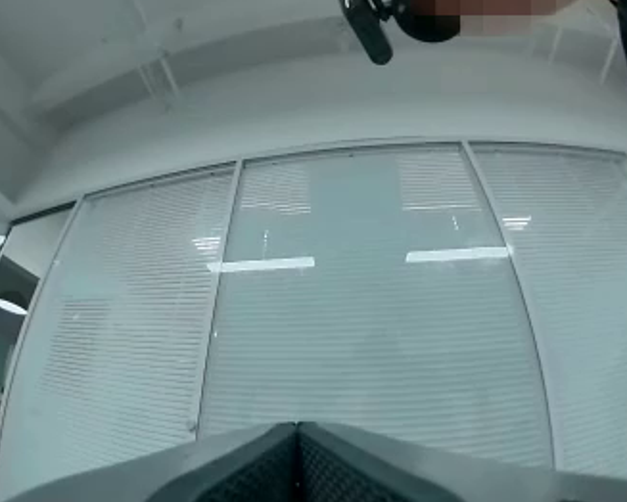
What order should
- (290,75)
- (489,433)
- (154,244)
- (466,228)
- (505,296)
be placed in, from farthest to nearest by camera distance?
1. (290,75)
2. (154,244)
3. (466,228)
4. (505,296)
5. (489,433)

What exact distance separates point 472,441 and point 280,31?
2.50 m

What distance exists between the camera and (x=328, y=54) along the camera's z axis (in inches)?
78.21

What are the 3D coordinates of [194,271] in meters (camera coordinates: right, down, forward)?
(-0.478, 0.077, 1.103)

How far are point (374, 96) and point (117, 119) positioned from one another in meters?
1.99

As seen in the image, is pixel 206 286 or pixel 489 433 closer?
pixel 489 433

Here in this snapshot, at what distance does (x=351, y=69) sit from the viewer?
1.81 meters

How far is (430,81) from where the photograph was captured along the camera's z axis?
164.5 centimetres

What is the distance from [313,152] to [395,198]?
1.519ft

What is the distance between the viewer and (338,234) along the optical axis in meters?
1.10

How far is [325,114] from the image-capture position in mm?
1542

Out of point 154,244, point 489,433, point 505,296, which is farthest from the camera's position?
point 154,244

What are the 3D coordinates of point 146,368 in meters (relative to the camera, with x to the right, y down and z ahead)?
(-0.605, 0.424, 0.896)

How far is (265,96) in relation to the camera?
1742mm

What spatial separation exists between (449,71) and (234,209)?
5.468 ft

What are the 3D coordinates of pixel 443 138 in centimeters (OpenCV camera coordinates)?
(63.0, -54.7, 132.2)

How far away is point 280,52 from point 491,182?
5.704ft

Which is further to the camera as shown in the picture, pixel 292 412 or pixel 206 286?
pixel 206 286

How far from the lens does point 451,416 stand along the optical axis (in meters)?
0.72

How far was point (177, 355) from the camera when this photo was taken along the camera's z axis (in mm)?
914

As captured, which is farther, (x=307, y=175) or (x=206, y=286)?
(x=307, y=175)

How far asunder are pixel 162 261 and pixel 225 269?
0.33 metres

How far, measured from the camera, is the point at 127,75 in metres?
1.94
